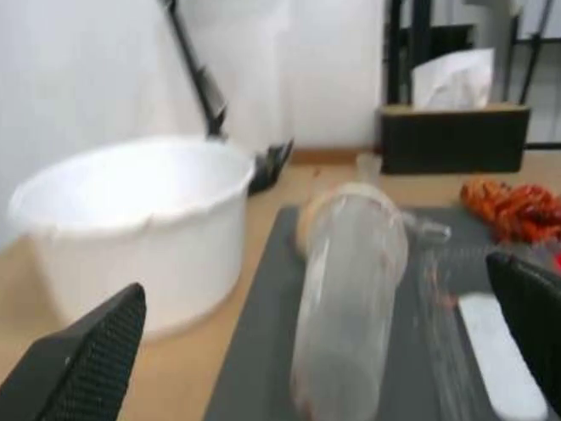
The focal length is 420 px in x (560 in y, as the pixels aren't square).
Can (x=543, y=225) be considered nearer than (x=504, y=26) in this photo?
Yes

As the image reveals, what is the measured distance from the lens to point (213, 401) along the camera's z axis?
0.29 meters

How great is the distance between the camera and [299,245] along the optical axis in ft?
1.50

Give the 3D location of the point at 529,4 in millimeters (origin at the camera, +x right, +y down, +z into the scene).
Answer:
(1384, -856, 2352)

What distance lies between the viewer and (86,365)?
0.09 m

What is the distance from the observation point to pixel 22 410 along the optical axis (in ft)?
0.24

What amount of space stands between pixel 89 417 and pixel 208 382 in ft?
0.77

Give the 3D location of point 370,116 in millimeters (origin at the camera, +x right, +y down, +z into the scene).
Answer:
(160, -124, 746)

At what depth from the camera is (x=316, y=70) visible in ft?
2.41

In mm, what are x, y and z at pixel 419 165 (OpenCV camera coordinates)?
(227, -53, 682)

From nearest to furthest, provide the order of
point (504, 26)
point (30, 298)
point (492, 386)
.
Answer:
1. point (492, 386)
2. point (30, 298)
3. point (504, 26)

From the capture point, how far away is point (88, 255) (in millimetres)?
316

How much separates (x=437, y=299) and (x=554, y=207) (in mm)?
198

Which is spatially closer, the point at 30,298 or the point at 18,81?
the point at 30,298

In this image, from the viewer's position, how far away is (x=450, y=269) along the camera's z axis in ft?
1.32

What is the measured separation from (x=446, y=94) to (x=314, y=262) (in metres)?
0.49

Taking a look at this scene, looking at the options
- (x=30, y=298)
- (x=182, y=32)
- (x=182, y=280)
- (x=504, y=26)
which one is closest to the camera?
(x=182, y=280)

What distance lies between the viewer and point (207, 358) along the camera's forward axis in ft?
1.10

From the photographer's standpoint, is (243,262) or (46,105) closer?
(243,262)

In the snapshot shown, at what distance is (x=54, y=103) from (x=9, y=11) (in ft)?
0.49

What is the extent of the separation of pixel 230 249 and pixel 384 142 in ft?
1.24

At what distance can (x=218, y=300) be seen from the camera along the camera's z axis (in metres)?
0.39

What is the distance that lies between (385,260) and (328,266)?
0.05m
